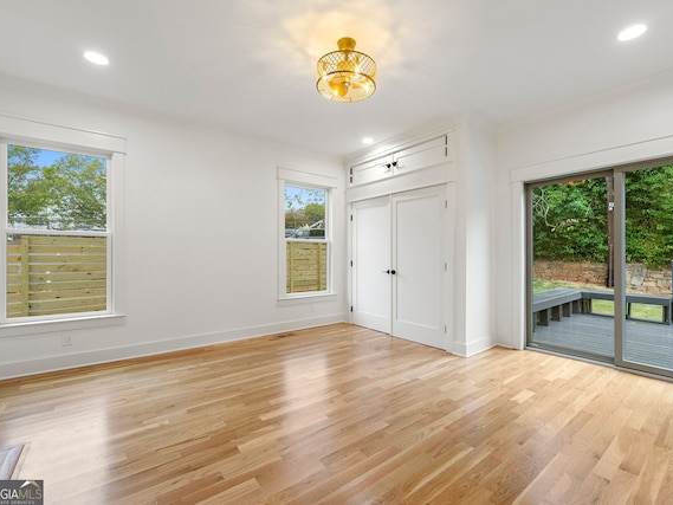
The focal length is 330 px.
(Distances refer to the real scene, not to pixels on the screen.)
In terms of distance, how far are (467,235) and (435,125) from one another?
4.61 ft

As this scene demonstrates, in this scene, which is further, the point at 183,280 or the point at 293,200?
the point at 293,200

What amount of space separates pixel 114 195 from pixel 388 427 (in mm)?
3600

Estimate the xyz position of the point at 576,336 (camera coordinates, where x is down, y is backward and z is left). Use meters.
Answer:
(0.98, -3.72, -2.80)

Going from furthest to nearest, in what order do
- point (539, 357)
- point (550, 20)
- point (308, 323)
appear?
point (308, 323)
point (539, 357)
point (550, 20)

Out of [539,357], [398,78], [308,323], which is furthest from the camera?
[308,323]

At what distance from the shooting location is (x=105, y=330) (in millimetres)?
3581

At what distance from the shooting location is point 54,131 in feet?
11.0

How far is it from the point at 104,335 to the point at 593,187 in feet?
18.1

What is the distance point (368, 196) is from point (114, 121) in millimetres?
3263

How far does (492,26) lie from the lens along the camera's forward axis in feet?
7.62

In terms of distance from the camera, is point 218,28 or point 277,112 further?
point 277,112

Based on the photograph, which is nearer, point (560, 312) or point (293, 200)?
point (560, 312)

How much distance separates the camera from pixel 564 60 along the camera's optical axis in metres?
2.71

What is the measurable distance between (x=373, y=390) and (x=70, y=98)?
4.13 meters

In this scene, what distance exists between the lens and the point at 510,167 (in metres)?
3.98

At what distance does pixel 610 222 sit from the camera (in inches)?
131

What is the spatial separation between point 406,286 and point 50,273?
13.1ft

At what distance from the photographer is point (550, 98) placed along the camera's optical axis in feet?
11.0

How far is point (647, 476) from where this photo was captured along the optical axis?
5.53 feet

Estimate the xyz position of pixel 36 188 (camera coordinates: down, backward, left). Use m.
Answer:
(-0.64, -3.37, 2.99)

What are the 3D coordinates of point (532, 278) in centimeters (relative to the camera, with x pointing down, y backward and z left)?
(32, -395, -242)

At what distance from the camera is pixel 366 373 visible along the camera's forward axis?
3.20 meters
